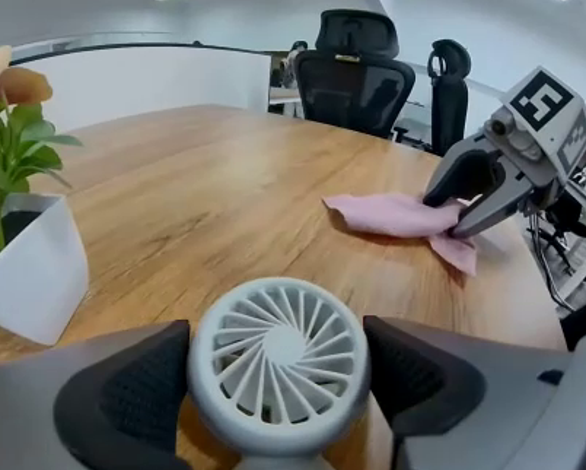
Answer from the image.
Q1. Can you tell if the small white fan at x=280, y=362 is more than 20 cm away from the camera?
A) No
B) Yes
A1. A

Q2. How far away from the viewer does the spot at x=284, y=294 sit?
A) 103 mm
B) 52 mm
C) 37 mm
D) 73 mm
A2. A

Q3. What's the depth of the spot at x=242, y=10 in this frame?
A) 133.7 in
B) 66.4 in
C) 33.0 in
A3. A

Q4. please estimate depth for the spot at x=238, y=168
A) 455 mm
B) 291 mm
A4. B

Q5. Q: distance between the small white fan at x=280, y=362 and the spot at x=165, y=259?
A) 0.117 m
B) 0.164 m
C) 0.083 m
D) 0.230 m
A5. A

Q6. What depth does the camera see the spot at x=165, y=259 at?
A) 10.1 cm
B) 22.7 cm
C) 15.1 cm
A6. C

